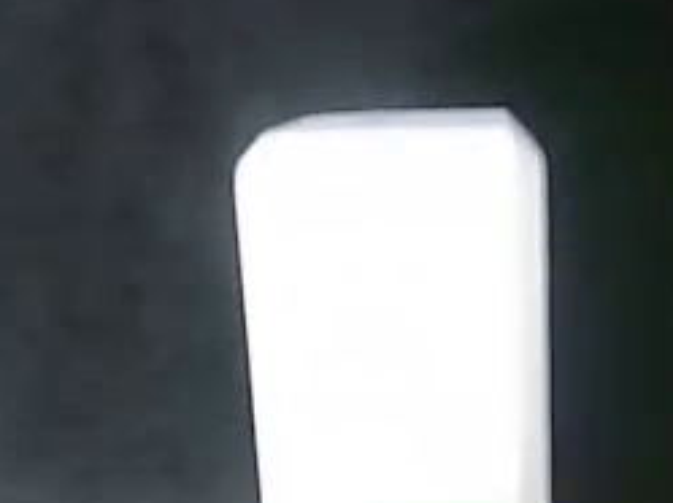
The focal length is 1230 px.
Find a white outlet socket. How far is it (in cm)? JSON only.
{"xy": [398, 444], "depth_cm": 10.0}
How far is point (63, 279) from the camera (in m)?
0.138
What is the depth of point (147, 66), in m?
0.129
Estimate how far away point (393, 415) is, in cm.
9.9
